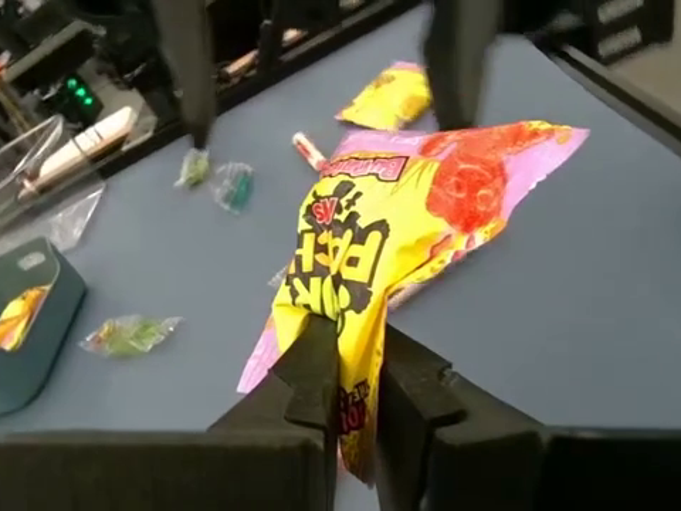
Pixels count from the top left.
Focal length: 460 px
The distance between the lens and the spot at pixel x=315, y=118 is 44.7 cm.
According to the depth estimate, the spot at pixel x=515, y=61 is 36.4 cm from the camera.
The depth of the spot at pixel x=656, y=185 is 23.6 cm.
